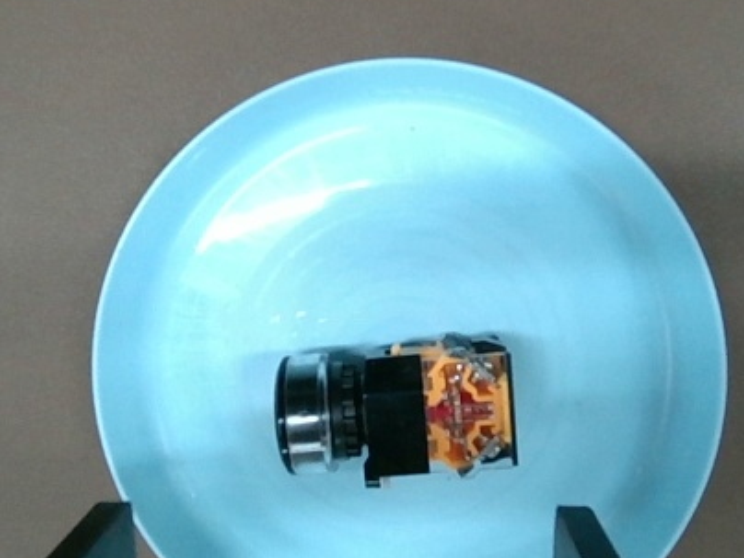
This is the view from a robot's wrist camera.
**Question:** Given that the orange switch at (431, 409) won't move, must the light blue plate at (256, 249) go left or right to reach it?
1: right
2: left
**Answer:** 1: right

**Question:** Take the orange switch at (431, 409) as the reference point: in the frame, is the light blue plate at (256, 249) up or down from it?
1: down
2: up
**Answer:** 2: up

